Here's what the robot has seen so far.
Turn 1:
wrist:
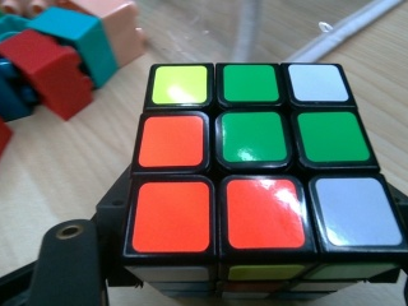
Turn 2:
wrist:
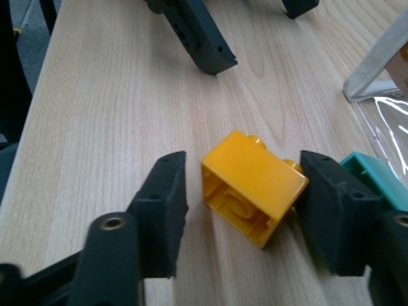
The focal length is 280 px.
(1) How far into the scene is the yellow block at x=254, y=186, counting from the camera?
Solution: 0.080 meters
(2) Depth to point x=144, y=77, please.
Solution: 0.161 meters
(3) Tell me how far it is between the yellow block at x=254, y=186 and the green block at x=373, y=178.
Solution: 0.044 meters
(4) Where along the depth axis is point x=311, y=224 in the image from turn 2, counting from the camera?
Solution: 0.083 meters
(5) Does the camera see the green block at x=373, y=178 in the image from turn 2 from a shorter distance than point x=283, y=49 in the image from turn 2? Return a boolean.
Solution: true
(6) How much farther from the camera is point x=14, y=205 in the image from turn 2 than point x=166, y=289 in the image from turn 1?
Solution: 0.045 meters
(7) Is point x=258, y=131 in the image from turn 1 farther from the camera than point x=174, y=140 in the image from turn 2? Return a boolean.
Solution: false
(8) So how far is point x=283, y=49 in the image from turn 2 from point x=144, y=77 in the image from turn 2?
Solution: 0.089 meters
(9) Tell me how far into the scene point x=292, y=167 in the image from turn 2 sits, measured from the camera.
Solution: 0.086 meters
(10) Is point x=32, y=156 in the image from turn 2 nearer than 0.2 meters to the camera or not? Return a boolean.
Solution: true
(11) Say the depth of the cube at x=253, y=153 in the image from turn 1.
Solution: 0.065 meters
